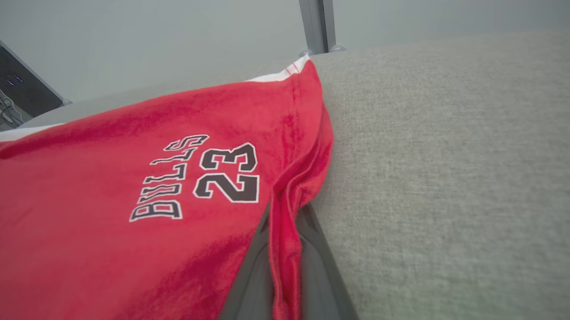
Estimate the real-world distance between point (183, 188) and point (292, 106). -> Approximately 7.4 cm
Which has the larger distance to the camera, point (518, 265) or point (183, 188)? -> Point (183, 188)
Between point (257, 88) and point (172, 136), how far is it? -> Approximately 6.4 cm
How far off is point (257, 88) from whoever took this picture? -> Approximately 14.4 cm
